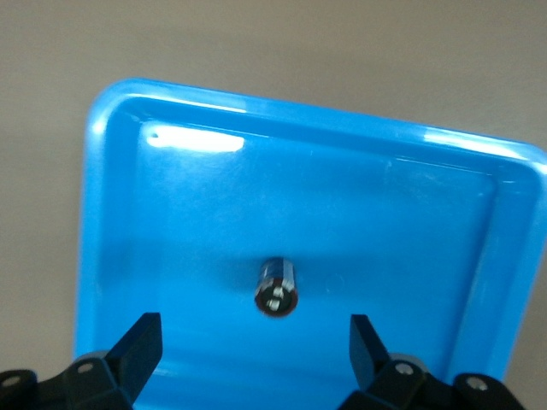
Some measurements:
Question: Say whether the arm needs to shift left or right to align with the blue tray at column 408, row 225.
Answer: right

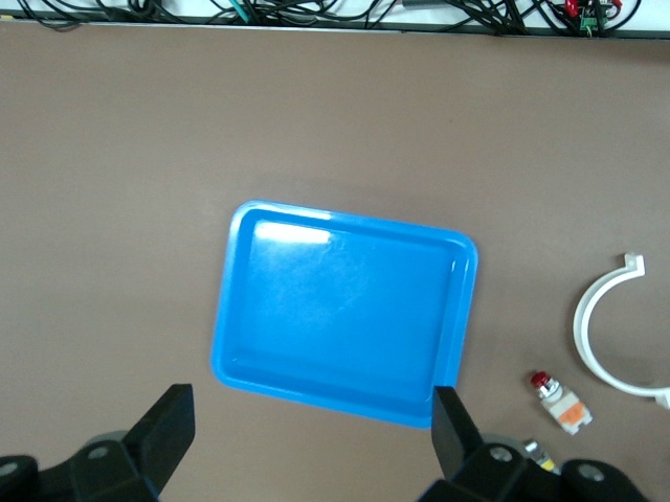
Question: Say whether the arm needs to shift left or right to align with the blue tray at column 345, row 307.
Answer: right

